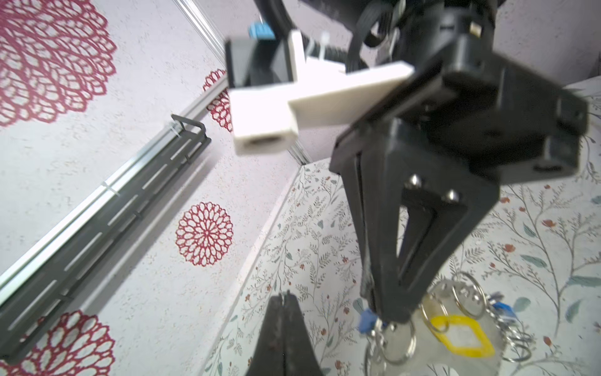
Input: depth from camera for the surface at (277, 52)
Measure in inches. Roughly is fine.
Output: 4 inches from the camera.
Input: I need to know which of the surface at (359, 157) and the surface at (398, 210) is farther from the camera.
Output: The surface at (359, 157) is more distant.
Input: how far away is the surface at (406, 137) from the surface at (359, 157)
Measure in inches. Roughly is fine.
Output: About 1 inch, straight-line.
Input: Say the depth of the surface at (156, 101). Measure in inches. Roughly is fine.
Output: Somewhere near 22 inches.
